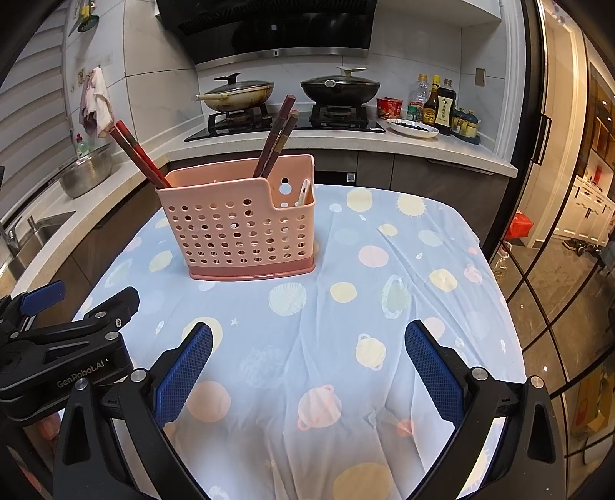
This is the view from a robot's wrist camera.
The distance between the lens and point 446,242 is 37.5cm.
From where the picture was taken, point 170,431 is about 16.1cm away.
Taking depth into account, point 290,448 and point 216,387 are 9.7cm apart.
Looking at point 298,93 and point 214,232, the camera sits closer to point 214,232.
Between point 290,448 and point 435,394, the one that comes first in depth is point 435,394.
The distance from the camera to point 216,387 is 20.5cm.
